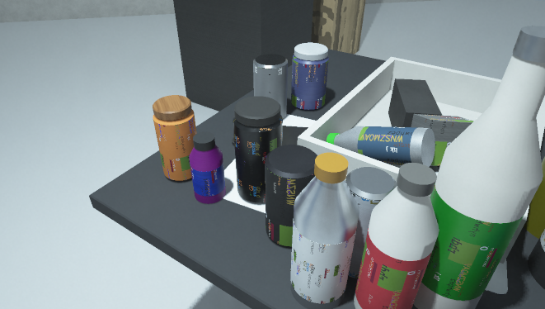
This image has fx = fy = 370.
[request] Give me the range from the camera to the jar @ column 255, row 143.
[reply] 49.3cm.
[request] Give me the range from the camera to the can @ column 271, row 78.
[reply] 69.2cm.
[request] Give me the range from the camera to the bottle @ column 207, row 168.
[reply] 52.3cm.
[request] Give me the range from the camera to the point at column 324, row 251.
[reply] 36.6cm.
